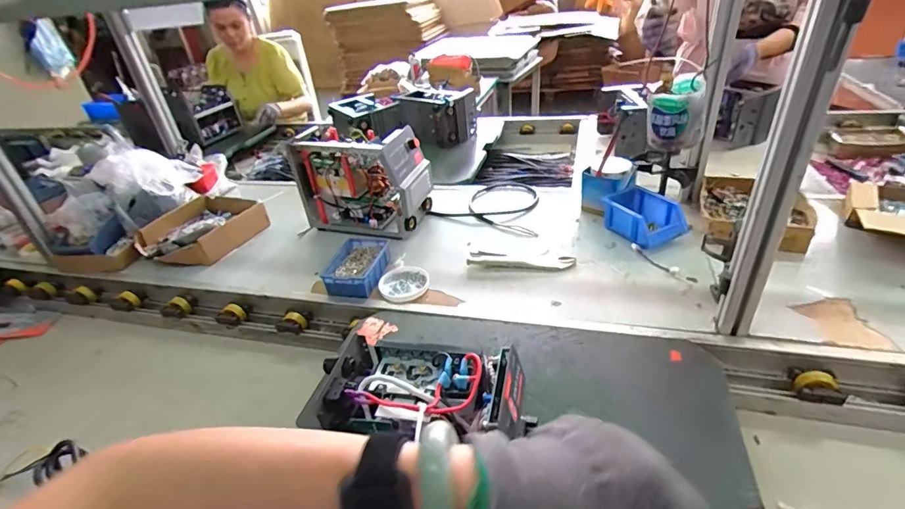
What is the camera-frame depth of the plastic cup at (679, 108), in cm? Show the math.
Edges: (677, 75), (677, 153)
Real size across the view ≈ 9.2 cm
Apparent size = 153 − 75 = 78 px
Focal length ≈ 450 px
Depth = focal length × real size / apparent size = 450 × 9.2 / 78 = 53.1 cm
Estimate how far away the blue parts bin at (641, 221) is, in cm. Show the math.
Edges: (605, 197), (683, 234)
Real size across the view ≈ 18.6 cm
Apparent size = √((683 − 605)² + (234 − 197)²) = 86 px
Depth = focal length × real size / apparent size = 450 × 18.6 / 86 = 97.3 cm
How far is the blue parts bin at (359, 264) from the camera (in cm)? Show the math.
Edges: (322, 271), (386, 271)
Real size across the view ≈ 13.2 cm
Apparent size = 386 − 322 = 64 px
Depth = focal length × real size / apparent size = 450 × 13.2 / 64 = 92.8 cm
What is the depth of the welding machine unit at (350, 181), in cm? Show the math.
Edges: (295, 181), (432, 181)
Real size across the view ≈ 33.1 cm
Apparent size = 432 − 295 = 137 px
Depth = focal length × real size / apparent size = 450 × 33.1 / 137 = 108.7 cm
